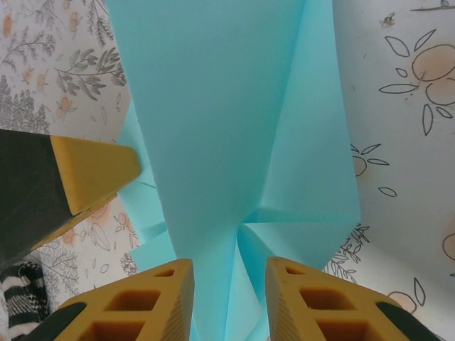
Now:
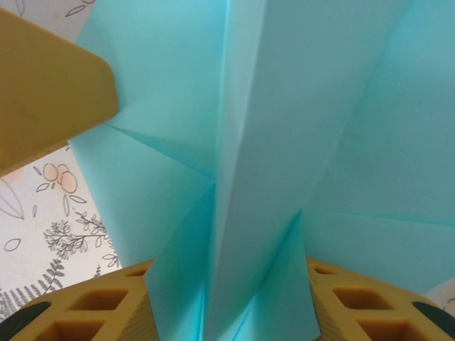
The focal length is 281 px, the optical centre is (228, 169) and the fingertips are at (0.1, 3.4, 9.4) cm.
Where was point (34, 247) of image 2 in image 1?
[115, 270]
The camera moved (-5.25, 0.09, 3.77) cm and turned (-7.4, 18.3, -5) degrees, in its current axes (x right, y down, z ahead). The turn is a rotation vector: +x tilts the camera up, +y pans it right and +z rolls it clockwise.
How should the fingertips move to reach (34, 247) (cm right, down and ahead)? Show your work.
Match in image 1: (115, 270)
Lens distortion: small
Corrected for the turn = (115, 270) rotated by (7.4, -18.3, 5) degrees = (-11, 231)
Shift in x = -11 - 34 = -45 px
Pixels from centre = -11 - 228 = -239 px
Depth = (focal length × move right - pixels from centre × move ahead) / shift = (281 × (-5.25) - (-239) × 3.77) / (-45) = (-1475.25 - (-901.03)) / (-45) = -574.22 / (-45) = 12.8 cm
Right of the camera = (x - centre x) × depth / focal length = (34 - 228) × 12.8 / 281 = -8.8 cm
Down from the camera = (y - centre y) × depth / focal length = (247 - 169) × 12.8 / 281 = 3.6 cm
From the fingertips = (right, down, depth) - fingertips = (-8.8, 3.6, 12.8) - (0.1, 3.4, 9.4) = (-8.9, 0.2, 3.4) cm
Between the fingers? no
